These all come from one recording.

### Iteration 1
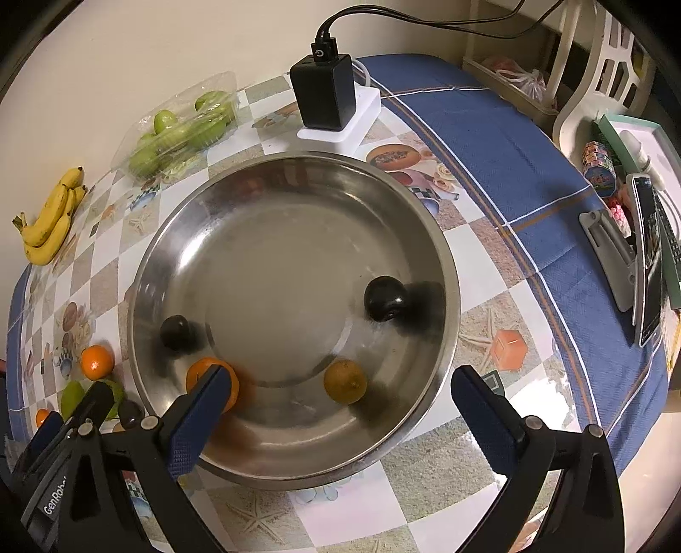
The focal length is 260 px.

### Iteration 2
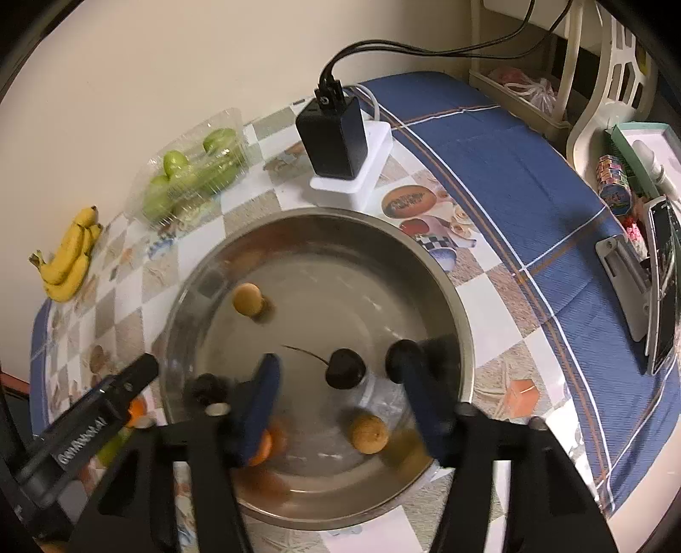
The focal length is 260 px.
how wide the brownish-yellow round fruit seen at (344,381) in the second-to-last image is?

About 2.5 centimetres

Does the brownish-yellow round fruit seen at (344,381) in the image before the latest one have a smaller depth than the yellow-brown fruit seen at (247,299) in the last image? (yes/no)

Yes

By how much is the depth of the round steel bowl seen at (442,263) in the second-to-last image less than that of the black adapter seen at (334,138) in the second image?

2.4 centimetres

